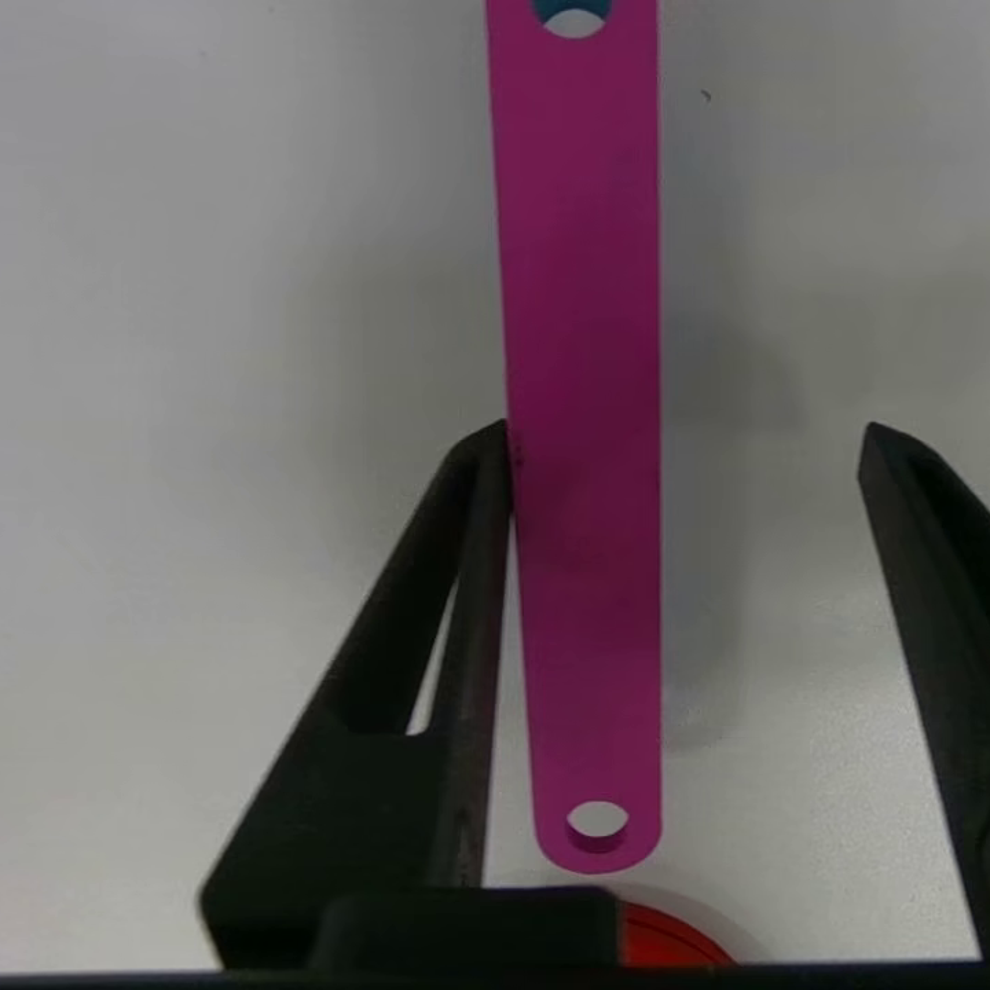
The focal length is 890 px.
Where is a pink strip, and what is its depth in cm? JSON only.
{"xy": [575, 84], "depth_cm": 9.9}
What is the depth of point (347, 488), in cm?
14.6
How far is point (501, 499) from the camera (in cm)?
10.9
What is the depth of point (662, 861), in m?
0.160
